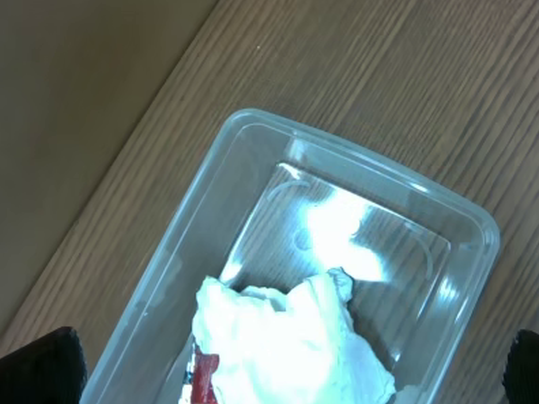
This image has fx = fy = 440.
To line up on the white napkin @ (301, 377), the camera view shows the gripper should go down.
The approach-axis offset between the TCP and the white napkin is 0.159 m.
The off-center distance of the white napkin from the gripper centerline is 0.005 m to the right.
